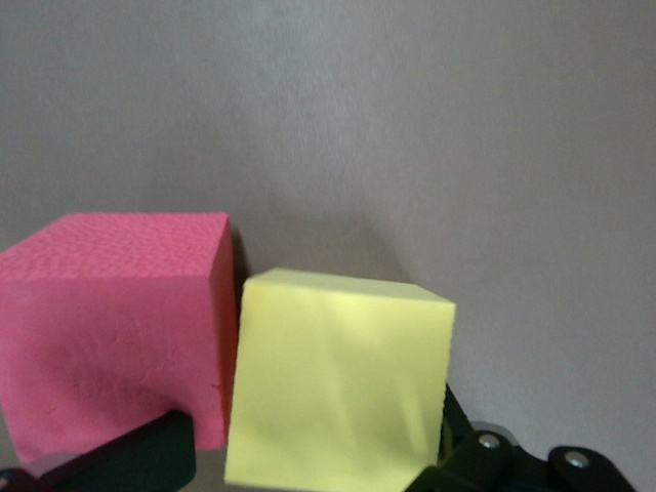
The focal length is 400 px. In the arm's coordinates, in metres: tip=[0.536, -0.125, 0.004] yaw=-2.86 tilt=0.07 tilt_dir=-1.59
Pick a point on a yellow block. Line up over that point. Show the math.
Yellow block: at (340, 381)
Where the gripper would land: (306, 400)
Offset right in the picture ≈ 0.012 m
Offset up in the picture ≈ 0.025 m
Picture right, in the arm's axes = (cos(yaw), sin(yaw)) = (cos(-2.86), sin(-2.86)) = (-0.961, -0.278)
Picture up, in the arm's axes = (-sin(yaw), cos(yaw)) = (0.278, -0.961)
Move = offset right × picture right + offset up × picture up = 0.012 × (-0.961, -0.278) + 0.025 × (0.278, -0.961) = (-0.005, -0.027) m
Target = tip + move = (0.536, -0.125) + (-0.005, -0.027) = (0.531, -0.152) m
Length of the move = √((-0.005)² + (-0.027)²) = 0.027 m
Lined up already (within 0.02 m)? 0.027 ≥ 0.02, so no
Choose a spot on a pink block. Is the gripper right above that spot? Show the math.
Pink block: at (119, 323)
Where the gripper would land: (306, 400)
Offset right in the picture ≈ -0.050 m
Offset up in the picture ≈ 0.044 m
Picture right, in the arm's axes = (cos(yaw), sin(yaw)) = (cos(-2.86), sin(-2.86)) = (-0.961, -0.278)
Picture up, in the arm's axes = (-sin(yaw), cos(yaw)) = (0.278, -0.961)
Move = offset right × picture right + offset up × picture up = -0.050 × (-0.961, -0.278) + 0.044 × (0.278, -0.961) = (0.060, -0.028) m
Target = tip + move = (0.536, -0.125) + (0.060, -0.028) = (0.596, -0.153) m
Length of the move = √(0.060² + (-0.028)²) = 0.066 m
Lined up (within 0.02 m)? 0.066 ≥ 0.02, so no
